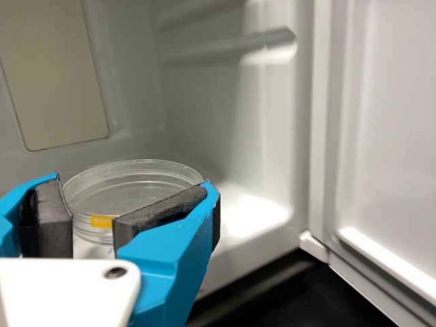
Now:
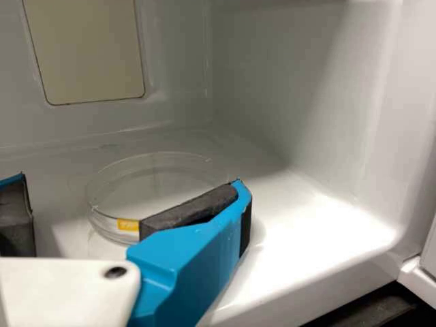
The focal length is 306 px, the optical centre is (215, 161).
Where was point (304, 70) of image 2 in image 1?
[223, 108]
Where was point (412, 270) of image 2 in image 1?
[306, 238]
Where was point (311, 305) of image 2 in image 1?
[235, 267]
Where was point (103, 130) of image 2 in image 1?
[77, 167]
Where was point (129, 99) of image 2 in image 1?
[96, 140]
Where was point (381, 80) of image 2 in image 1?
[262, 114]
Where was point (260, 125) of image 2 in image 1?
[203, 150]
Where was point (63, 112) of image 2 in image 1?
[41, 156]
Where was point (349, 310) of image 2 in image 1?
[267, 272]
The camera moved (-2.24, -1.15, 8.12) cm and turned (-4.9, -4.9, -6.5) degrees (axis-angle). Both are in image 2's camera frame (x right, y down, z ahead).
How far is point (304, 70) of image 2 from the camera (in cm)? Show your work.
Same point in image 1: (223, 108)
Lens distortion: small
Corrected for the turn = (223, 108) rotated by (4.9, 4.9, 6.5) degrees = (257, 83)
Parallax in x = 257 − 304 = -47 px
Pixels from centre = 257 − 215 = 42 px
Depth = (focal length × move right − pixels from centre × move ahead) / parallax = (306 × (-2.24) − 42 × 8.12) / (-47) = (-685.44 − 341.04) / (-47) = -1026.48 / (-47) = 21.8 cm
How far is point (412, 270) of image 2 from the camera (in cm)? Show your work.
Same point in image 1: (306, 238)
Lens distortion: small
Corrected for the turn = (306, 238) rotated by (4.9, 4.9, 6.5) degrees = (325, 224)
Parallax in x = 325 − 412 = -87 px
Pixels from centre = 325 − 215 = 110 px
Depth = (focal length × move right − pixels from centre × move ahead) / parallax = (306 × (-2.24) − 110 × 8.12) / (-87) = (-685.44 − 893.2) / (-87) = -1578.64 / (-87) = 18.1 cm
